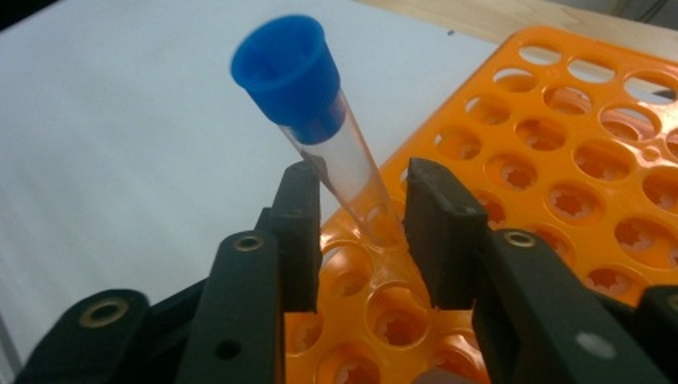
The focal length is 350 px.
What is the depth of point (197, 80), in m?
0.27
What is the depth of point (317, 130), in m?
0.06
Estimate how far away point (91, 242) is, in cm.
19.8
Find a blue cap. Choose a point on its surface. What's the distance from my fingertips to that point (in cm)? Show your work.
Where the fingertips would meet: pixel (366, 212), depth ≈ 11.2 cm
Blue cap: pixel (283, 68), depth ≈ 5.8 cm
Forward = object depth - fingertip depth = 5.8 - 11.2 = -5.4 cm
Right of the fingertips ≈ -1.8 cm
Down from the fingertips ≈ -2.7 cm
Distance = √(forward² + right² + down²) = √((-5.4)² + (-1.8)² + (-2.7)²) = 6.3 cm
